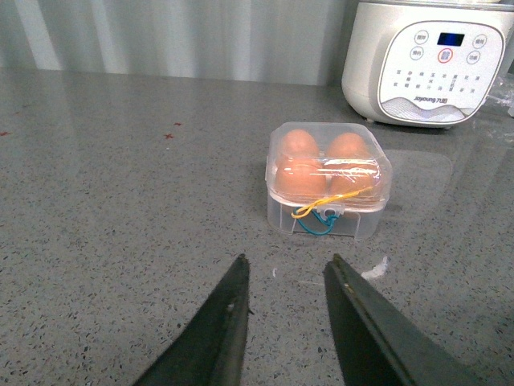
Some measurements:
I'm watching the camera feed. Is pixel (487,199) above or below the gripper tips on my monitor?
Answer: above
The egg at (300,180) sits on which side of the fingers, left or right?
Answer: right
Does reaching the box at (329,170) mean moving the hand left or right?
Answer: right
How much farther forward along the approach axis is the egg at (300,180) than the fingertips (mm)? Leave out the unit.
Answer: 142
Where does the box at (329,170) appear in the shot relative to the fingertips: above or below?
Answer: above
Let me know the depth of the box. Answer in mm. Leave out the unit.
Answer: 245
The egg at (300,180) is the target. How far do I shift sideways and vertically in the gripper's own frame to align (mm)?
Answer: right by 25, down by 42
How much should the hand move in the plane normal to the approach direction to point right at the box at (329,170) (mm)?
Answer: right by 47, down by 35
